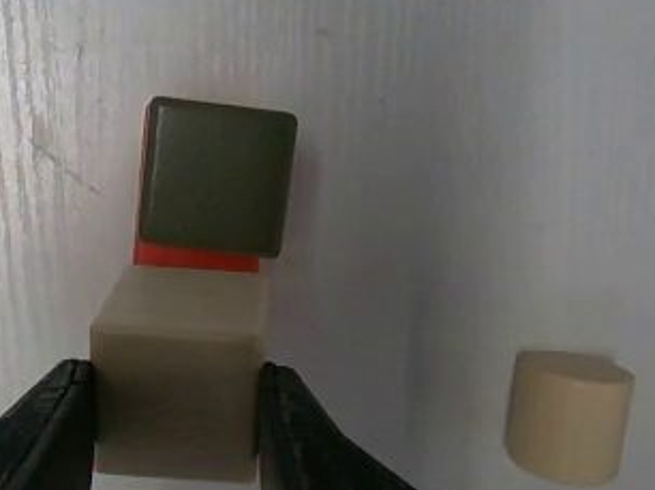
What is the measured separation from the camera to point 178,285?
157 millimetres

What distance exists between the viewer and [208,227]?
0.17m

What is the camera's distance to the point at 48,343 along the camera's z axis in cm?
22.0

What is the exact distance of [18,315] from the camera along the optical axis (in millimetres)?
218

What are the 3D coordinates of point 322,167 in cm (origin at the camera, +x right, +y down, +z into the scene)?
(-0.2, -2.0, 22.8)

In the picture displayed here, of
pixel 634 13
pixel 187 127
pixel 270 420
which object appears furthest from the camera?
pixel 634 13

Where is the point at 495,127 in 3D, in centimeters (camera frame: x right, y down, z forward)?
(4.4, -3.1, 23.6)

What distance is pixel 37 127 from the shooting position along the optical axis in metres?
0.21

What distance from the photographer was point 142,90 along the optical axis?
0.709 ft

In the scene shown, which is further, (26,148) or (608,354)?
(608,354)

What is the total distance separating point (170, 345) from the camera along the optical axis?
0.14m

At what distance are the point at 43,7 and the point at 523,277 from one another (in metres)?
0.15

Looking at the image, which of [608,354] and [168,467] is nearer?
[168,467]

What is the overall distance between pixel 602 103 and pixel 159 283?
0.465 ft

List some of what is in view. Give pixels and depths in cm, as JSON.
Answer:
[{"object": "pale beige cube", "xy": [176, 354], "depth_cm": 13.7}, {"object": "grey-brown cube", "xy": [219, 174], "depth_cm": 16.5}, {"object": "red-orange block", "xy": [187, 253], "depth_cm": 16.8}]

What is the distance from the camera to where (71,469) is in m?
0.12

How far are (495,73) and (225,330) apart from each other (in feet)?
0.42

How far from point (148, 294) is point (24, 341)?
0.283ft
